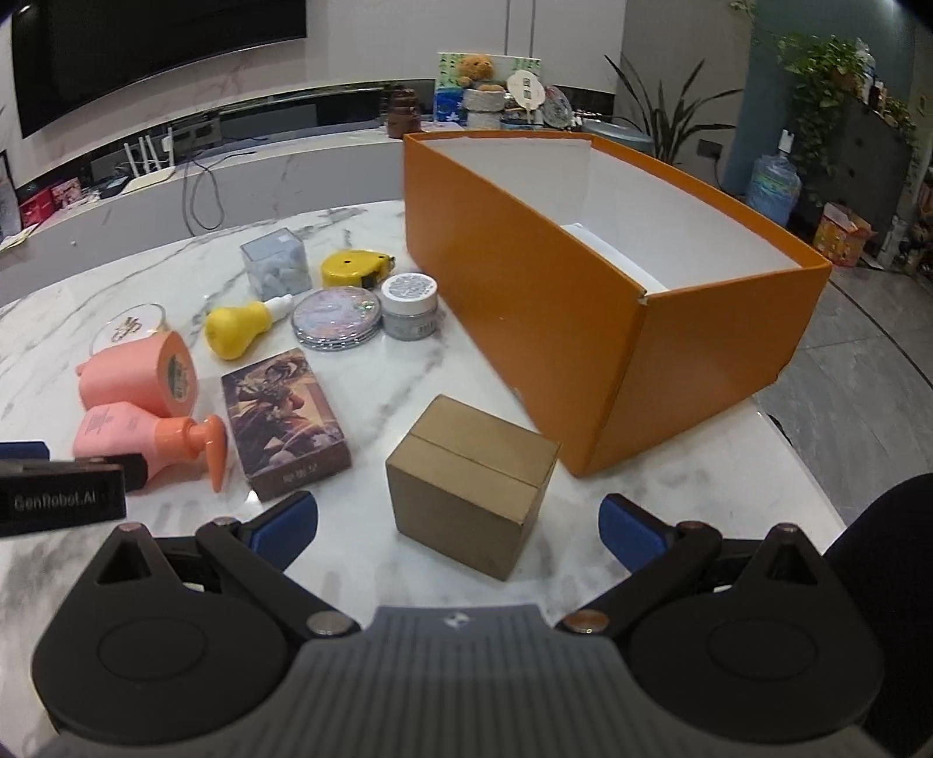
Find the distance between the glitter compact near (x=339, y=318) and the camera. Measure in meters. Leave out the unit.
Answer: 0.312
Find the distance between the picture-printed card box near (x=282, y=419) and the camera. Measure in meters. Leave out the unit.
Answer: 0.225
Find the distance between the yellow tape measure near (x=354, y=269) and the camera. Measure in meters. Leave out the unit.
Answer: 0.349
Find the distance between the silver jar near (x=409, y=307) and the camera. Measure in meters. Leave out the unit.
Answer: 0.294
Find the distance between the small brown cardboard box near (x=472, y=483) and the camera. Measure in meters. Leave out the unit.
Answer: 0.161
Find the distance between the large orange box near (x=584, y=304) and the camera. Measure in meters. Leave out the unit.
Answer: 0.181
